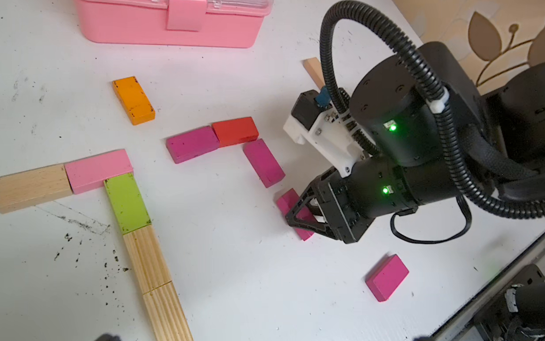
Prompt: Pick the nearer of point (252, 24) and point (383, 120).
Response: point (383, 120)

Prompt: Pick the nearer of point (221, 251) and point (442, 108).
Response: point (442, 108)

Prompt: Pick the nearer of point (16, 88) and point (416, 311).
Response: point (16, 88)

